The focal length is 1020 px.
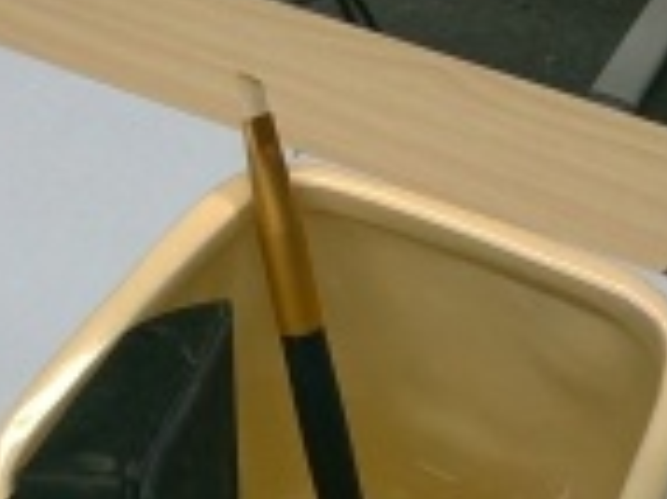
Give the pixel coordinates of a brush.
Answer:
(314,412)

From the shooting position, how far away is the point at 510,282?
16.2 cm

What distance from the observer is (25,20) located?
0.432m

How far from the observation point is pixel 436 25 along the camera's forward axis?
1526mm

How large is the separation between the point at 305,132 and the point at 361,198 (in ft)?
0.734

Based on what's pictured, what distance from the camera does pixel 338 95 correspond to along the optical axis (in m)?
0.400

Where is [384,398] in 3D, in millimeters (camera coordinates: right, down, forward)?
(11, 30, 200)

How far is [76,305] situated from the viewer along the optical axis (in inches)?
11.63

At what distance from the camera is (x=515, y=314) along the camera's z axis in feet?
0.546

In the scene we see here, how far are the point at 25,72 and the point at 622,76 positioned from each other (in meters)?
1.135

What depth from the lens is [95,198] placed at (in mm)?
327

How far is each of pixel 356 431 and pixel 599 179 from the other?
192mm

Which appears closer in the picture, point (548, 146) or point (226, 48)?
point (548, 146)

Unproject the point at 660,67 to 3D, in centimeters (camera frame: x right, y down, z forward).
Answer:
(46.4, -25.7, 142.4)

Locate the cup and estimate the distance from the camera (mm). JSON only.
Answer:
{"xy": [585, 459], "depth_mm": 182}

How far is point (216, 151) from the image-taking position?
343mm

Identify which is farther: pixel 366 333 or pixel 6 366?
pixel 6 366

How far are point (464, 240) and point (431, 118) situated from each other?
0.237 m
